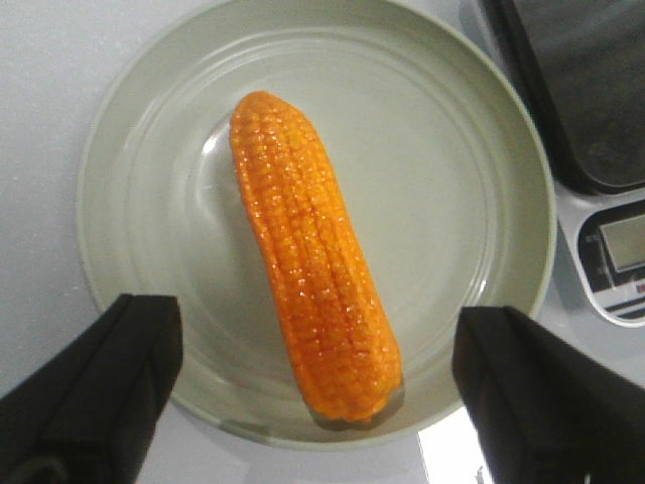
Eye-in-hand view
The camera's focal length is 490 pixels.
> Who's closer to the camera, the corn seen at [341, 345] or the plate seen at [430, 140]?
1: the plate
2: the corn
2: the corn
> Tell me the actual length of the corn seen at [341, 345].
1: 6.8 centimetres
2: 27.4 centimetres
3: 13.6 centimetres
3: 13.6 centimetres
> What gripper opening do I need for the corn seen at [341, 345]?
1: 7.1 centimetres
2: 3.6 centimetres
2: 3.6 centimetres
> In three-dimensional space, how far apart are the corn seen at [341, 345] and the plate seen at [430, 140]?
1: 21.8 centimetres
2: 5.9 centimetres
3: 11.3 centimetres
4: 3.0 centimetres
3: 11.3 centimetres
